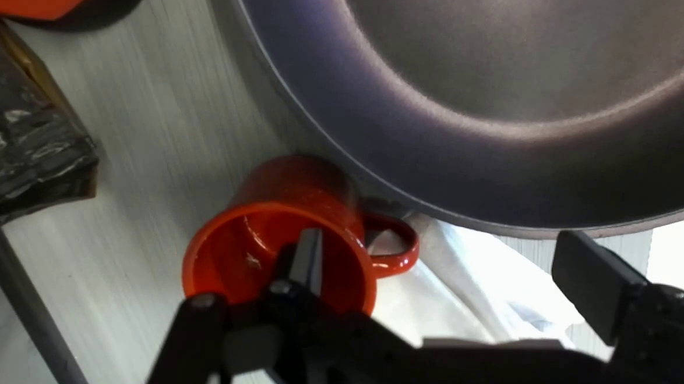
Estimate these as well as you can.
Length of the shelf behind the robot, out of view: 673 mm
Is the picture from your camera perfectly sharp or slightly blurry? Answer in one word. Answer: Blurry
Could you estimate how far the red cup at (272, 220) is from the camera, in cm? A rough figure will do. Reply in plain English. Answer: Approximately 27 centimeters.
For the log: distance between the red cup at (272, 220) and the surface at (123, 237), in cm? A rough figure will do. Reply in plain English. Answer: Best guess: 10 centimeters.
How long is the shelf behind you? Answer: 673 mm
quick check: the surface at (123, 237) or the pan at (506, 92) closer to cam? Reply in plain English. Answer: The pan at (506, 92), by the look of it.
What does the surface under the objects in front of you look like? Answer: It is a pale grey surface with a fine, streaky, wood-like grain.
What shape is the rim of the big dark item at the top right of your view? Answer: Its rim is curved, like part of a large circle.
